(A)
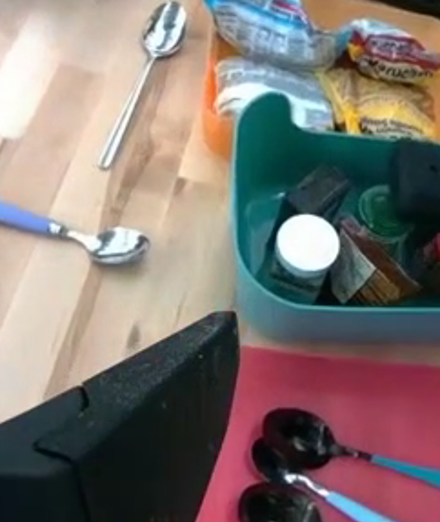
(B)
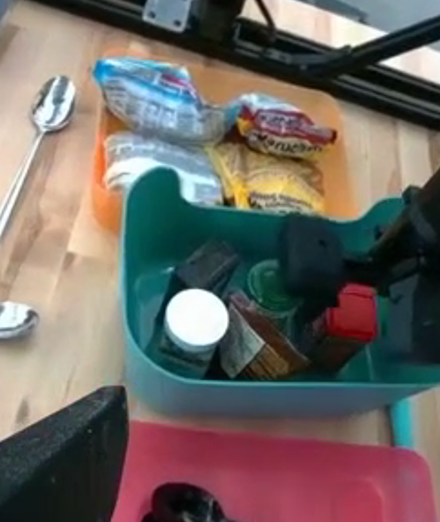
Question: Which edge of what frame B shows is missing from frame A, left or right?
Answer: right

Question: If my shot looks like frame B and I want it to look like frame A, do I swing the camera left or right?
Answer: left

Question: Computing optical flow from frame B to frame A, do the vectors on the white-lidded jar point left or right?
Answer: right

